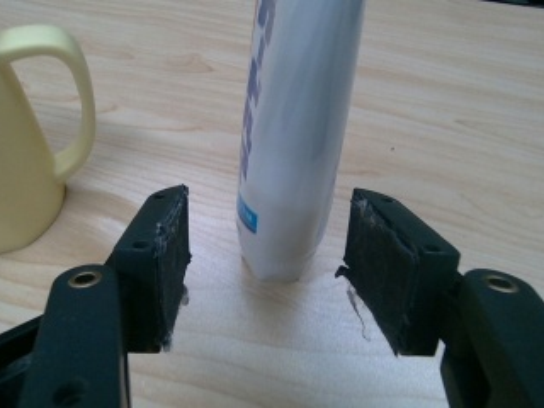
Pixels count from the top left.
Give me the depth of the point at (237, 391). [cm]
14.9
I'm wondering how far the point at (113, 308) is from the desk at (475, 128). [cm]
25.1
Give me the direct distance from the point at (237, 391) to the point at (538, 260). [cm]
15.7
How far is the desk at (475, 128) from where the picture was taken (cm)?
24.6
